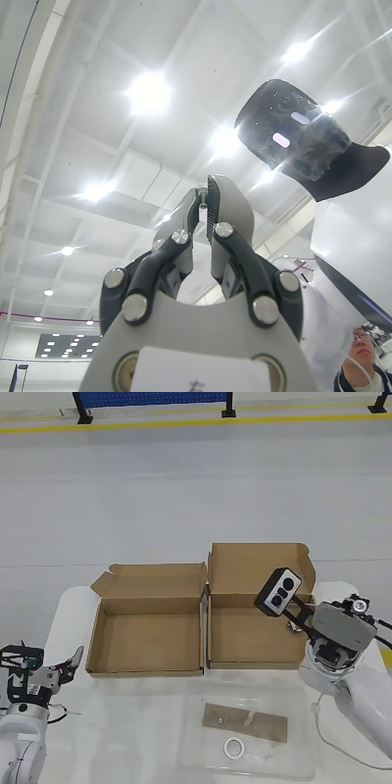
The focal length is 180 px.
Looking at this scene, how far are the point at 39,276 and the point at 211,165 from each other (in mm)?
4004

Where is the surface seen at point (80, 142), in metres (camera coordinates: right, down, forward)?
(-1.442, -0.687, 2.193)

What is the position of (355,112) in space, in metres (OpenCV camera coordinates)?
(2.946, -1.533, 2.998)

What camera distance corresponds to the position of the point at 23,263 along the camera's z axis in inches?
121.33

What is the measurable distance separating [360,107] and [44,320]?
8113 millimetres

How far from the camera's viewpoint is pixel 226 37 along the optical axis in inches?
77.37

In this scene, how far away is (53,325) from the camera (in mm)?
4177

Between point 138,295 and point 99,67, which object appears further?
point 99,67

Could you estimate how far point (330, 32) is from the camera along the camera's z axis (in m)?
2.122

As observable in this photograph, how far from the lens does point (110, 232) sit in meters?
3.149

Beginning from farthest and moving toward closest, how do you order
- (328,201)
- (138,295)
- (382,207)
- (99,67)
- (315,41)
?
(315,41) → (99,67) → (328,201) → (382,207) → (138,295)

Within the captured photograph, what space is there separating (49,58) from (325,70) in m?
3.549

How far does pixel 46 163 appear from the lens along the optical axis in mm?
2197

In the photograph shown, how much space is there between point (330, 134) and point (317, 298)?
27.7 centimetres

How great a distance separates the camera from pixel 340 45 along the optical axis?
2244 mm

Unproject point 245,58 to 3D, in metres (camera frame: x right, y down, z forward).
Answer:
(0.662, -1.780, 2.153)

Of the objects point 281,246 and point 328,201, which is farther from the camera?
point 281,246

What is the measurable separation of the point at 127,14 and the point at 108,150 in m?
1.505

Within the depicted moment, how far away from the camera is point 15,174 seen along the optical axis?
7.047 feet

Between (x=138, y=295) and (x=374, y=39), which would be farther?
(x=374, y=39)

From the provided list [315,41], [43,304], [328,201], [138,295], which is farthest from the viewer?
[43,304]

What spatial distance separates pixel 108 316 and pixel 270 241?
199.32 inches

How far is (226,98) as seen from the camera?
240.0 cm
